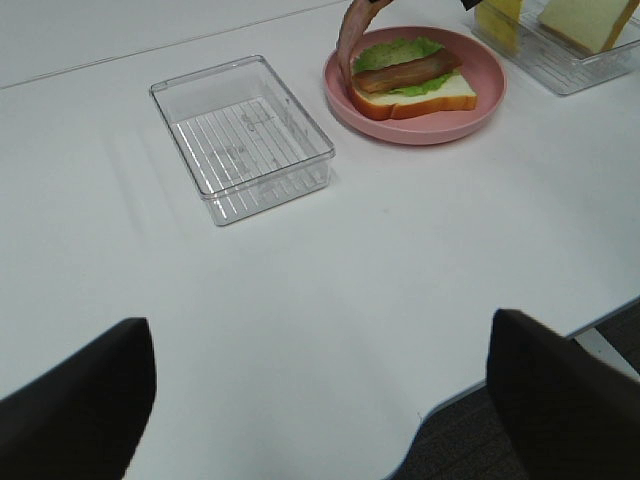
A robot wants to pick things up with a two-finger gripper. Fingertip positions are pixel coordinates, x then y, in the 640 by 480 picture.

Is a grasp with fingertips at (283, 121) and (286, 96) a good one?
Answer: No

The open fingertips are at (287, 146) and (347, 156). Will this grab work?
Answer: Yes

